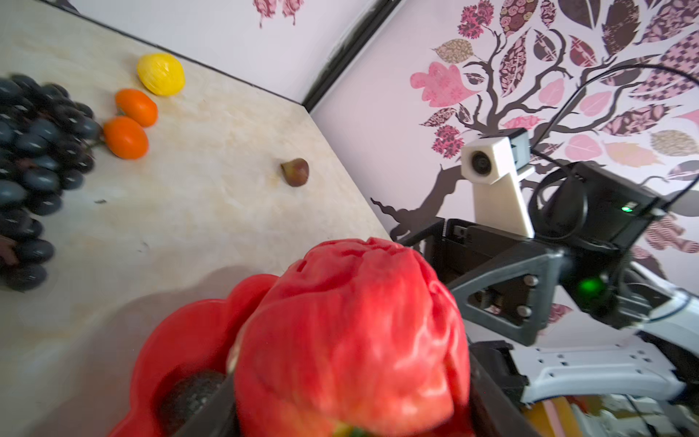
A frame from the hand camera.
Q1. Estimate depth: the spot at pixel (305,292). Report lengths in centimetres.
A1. 6.7 cm.

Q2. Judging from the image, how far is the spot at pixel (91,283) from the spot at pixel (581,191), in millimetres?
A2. Approximately 415 mm.

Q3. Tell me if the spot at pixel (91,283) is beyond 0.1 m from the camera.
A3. Yes.

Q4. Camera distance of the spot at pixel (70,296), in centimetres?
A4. Maybe 18.9 cm.

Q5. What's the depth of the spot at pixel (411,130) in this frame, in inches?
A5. Maybe 28.3 in.

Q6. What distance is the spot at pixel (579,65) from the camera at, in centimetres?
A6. Somewhere near 53.2 cm.

